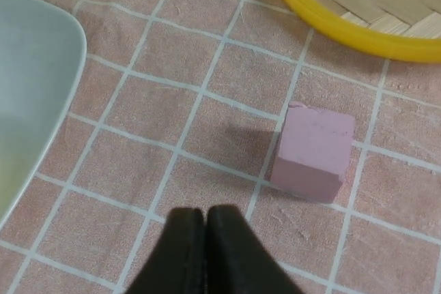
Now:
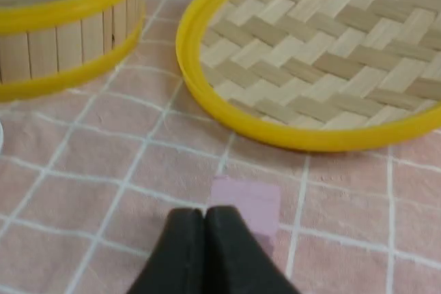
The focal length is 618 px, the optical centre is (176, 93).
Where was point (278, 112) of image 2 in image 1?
[361, 9]
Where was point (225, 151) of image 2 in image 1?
[302, 52]
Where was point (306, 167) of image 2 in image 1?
[383, 74]
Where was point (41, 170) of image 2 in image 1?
[123, 71]
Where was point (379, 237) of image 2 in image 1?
out of view
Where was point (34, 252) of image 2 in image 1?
[121, 160]
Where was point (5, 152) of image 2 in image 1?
[89, 51]
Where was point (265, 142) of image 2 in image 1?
[345, 44]
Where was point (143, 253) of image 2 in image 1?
[219, 166]
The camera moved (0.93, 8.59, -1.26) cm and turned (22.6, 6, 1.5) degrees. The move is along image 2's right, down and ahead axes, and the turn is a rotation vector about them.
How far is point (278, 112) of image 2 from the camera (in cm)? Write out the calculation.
Same point in image 1: (361, 9)
Lens distortion: small
Without the rotation = (361, 9) rotated by (-22.6, -6, -1.5) degrees = (296, 252)
Disparity in y = 252 − 112 = 140 px
Pixels from centre = 252 − 93 = 159 px
Depth = (focal length × move down − pixels from centre × move ahead) ÷ disparity = (618 × 8.59 − 159 × (-1.26)) ÷ 140 = (5308.62 − (-200.34)) ÷ 140 = 5508.96 ÷ 140 = 39.3 cm
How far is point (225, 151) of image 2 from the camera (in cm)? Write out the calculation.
Same point in image 1: (302, 52)
Lens distortion: small
Without the rotation = (302, 52) rotated by (-22.6, -6, -1.5) degrees = (242, 300)
Disparity in y = 300 − 151 = 149 px
Pixels from centre = 300 − 93 = 207 px
Depth = (focal length × move down − pixels from centre × move ahead) ÷ disparity = (618 × 8.59 − 207 × (-1.26)) ÷ 149 = (5308.62 − (-260.82)) ÷ 149 = 5569.44 ÷ 149 = 37.4 cm
